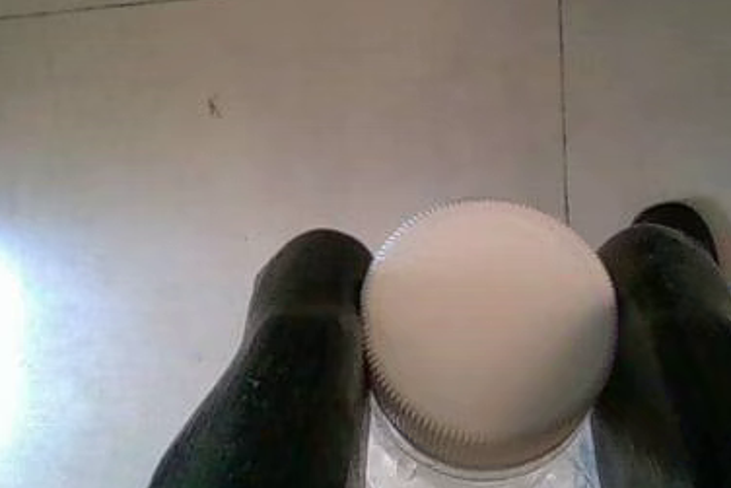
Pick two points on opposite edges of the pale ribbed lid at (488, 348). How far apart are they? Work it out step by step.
True size ≈ 3.0 cm
Endpoints: (488, 201), (488, 467)
Size in pixels = 467 - 201 = 266 px
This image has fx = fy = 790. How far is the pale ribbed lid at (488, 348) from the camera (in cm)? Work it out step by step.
Distance from the camera = focal length · true size / size in pixels = 790 · 3.0 / 266 = 8.9 cm
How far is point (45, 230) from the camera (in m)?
0.75
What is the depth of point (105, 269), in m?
0.74
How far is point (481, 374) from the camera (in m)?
0.08
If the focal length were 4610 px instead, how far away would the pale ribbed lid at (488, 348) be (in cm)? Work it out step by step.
Distance from the camera = focal length · true size / size in pixels = 4610 · 3.0 / 266 = 52.0 cm
